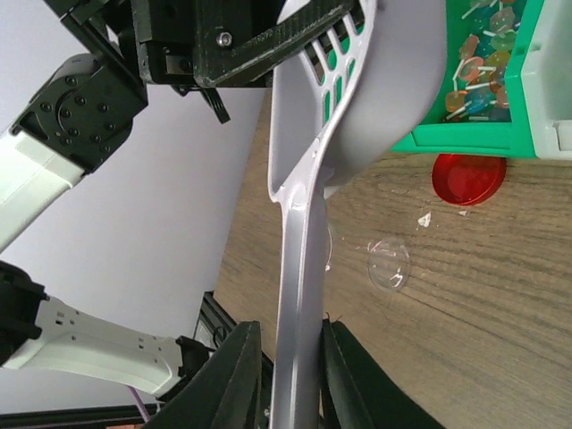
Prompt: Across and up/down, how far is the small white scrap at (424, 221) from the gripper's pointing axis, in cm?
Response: It's 13.7 cm to the right and 8.5 cm down in the gripper's frame.

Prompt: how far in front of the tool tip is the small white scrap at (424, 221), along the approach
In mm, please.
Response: Roughly 248 mm ahead of the tips.

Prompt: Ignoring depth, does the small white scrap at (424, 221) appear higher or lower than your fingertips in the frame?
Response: In the frame, the small white scrap at (424, 221) appears higher than the fingertips.

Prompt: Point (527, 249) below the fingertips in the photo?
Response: No.

